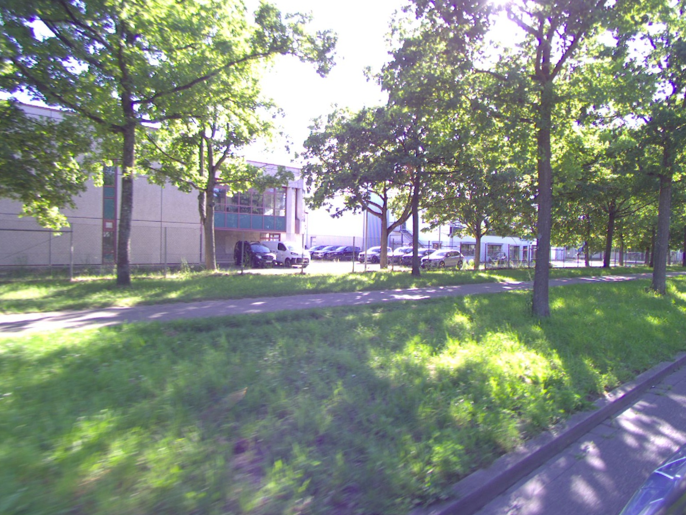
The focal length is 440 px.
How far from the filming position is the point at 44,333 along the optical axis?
535cm

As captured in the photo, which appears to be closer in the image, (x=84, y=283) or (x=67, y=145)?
(x=84, y=283)

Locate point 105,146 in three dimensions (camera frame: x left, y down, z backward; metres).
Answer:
(8.87, -3.98, -15.84)

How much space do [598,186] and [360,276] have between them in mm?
16451

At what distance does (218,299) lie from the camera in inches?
387

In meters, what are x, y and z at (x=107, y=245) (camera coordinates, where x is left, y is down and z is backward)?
(12.98, -0.62, -23.44)

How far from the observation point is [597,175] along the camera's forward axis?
26.5 meters

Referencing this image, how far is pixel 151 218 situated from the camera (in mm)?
24787

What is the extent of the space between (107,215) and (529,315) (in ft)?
72.8

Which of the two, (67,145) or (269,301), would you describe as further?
(67,145)

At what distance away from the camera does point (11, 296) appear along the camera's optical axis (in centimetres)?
879

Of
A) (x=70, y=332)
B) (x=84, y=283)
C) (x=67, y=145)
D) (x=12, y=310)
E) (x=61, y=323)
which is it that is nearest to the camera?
(x=70, y=332)

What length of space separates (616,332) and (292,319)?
5.20 m

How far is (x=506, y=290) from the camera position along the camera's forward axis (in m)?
14.1

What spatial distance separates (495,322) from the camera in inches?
320

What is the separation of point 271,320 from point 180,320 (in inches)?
59.4

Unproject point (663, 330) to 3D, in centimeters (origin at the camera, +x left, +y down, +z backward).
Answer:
(-550, 121, -796)

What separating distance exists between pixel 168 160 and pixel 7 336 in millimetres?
14255

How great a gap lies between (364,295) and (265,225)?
25.6 metres

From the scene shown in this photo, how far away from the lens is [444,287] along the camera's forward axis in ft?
49.1

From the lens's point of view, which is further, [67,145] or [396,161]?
[396,161]

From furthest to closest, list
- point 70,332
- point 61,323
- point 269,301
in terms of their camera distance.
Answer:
point 269,301 > point 61,323 > point 70,332

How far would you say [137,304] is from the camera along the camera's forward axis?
8743mm
